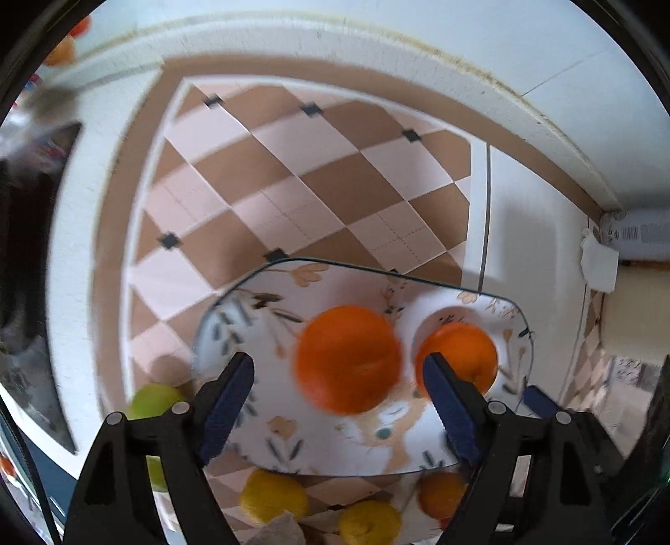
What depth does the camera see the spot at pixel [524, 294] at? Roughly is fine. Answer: Estimated at 0.21 m.
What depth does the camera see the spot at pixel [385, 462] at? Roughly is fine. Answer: Estimated at 0.17 m.
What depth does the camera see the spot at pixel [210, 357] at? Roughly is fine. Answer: Estimated at 0.14 m.
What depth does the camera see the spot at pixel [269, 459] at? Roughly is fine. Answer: Estimated at 0.15 m.
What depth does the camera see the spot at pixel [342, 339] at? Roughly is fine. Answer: Estimated at 0.13 m.
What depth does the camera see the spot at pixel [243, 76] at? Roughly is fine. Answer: Estimated at 0.15 m.
